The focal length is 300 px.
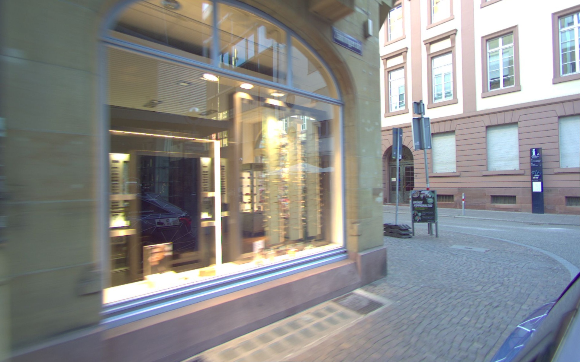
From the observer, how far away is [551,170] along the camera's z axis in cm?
1309

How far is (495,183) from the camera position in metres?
14.7

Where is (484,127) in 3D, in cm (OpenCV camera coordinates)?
(989, -241, 1493)

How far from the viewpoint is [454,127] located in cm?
1603

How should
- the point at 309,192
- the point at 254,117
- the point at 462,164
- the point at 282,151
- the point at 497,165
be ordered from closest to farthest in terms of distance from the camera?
the point at 282,151, the point at 309,192, the point at 254,117, the point at 497,165, the point at 462,164

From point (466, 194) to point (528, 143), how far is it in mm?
3456

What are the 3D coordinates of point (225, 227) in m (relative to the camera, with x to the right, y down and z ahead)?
(-1.91, 1.52, 9.38)

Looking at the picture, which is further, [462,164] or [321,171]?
[462,164]

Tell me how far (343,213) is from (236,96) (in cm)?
218

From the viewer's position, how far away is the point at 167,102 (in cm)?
615

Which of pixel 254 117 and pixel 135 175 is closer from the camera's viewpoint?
pixel 135 175

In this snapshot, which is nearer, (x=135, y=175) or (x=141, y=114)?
(x=135, y=175)

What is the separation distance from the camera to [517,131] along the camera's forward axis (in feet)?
46.5

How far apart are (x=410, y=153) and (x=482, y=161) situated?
7129mm

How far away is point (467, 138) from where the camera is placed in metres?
15.6

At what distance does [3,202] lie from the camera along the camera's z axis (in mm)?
1781

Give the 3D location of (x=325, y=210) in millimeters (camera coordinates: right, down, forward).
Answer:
(610, 491, 4652)

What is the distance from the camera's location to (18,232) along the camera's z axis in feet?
20.8

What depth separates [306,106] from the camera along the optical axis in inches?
168

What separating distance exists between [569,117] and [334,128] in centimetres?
1411

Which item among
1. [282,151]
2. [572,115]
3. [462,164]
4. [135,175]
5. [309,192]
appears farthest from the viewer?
[462,164]

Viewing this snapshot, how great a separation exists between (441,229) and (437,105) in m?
9.93

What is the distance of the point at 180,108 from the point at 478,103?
14923 millimetres
